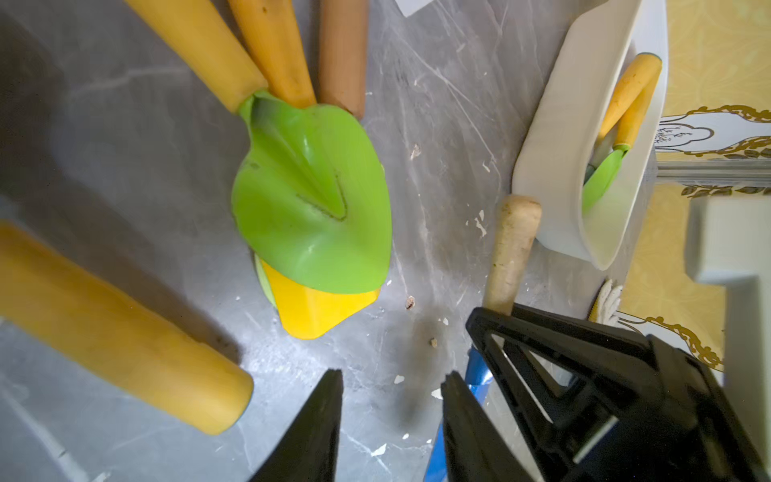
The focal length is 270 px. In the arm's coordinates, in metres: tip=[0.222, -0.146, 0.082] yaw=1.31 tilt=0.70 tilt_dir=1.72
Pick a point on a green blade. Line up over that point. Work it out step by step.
Green blade: pixel (317, 201)
Going straight down, the gripper lands at: (313, 314)
Offset right in the picture ≈ -0.004 m
Offset up in the picture ≈ 0.058 m
Picture right, in the arm's axes = (cos(yaw), sin(yaw)) = (cos(1.31), sin(1.31)) = (0.258, 0.966)
Picture up, in the arm's axes = (-sin(yaw), cos(yaw)) = (-0.966, 0.258)
Move = offset right * picture right + offset up * picture up = -0.004 * (0.258, 0.966) + 0.058 * (-0.966, 0.258) = (-0.057, 0.011) m
Goal = tip + move = (0.222, -0.146) + (-0.057, 0.011) = (0.165, -0.135) m
Length of the move = sqrt((-0.057)^2 + 0.011^2) = 0.058 m
Lined up to begin with (within 0.02 m)? 0.058 >= 0.02, so no
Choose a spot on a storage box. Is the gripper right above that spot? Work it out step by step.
Storage box: pixel (575, 137)
Going straight down, the gripper lands at: (313, 314)
Offset right in the picture ≈ 0.206 m
Offset up in the picture ≈ 0.093 m
Picture right, in the arm's axes = (cos(yaw), sin(yaw)) = (cos(1.31), sin(1.31)) = (0.258, 0.966)
Picture up, in the arm's axes = (-sin(yaw), cos(yaw)) = (-0.966, 0.258)
Move = offset right * picture right + offset up * picture up = 0.206 * (0.258, 0.966) + 0.093 * (-0.966, 0.258) = (-0.037, 0.223) m
Goal = tip + move = (0.222, -0.146) + (-0.037, 0.223) = (0.185, 0.077) m
Length of the move = sqrt((-0.037)^2 + 0.223^2) = 0.226 m
Lined up (within 0.02 m)? 0.226 >= 0.02, so no
